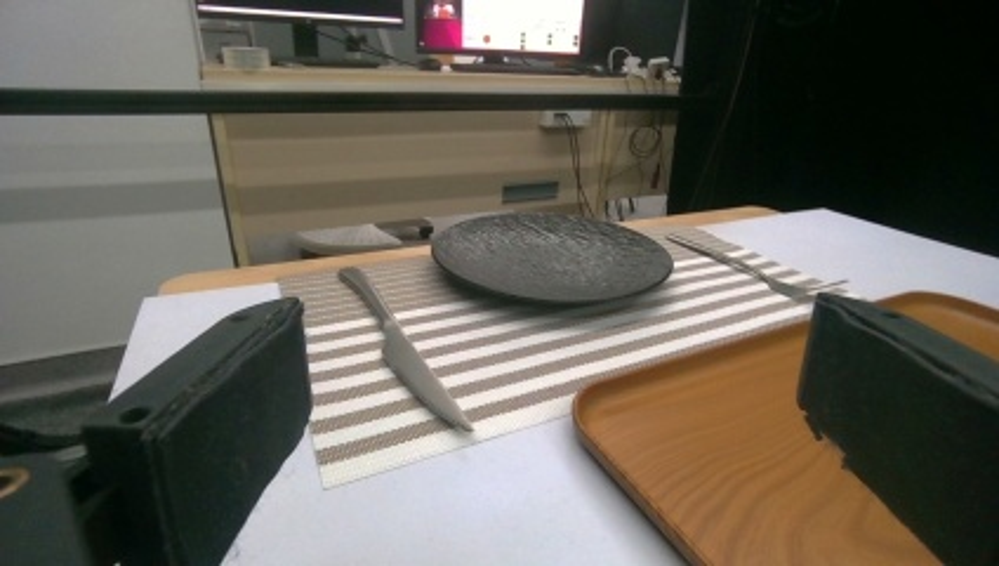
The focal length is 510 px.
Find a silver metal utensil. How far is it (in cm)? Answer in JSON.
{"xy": [795, 291], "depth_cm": 44.1}
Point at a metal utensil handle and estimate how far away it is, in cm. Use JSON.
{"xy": [352, 277], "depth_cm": 41.8}
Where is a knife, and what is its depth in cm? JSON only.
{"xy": [404, 359], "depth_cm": 31.1}
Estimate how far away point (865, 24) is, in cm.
128.3
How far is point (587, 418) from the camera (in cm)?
26.6
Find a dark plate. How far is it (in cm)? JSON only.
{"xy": [543, 258], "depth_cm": 46.7}
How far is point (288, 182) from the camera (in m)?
1.356
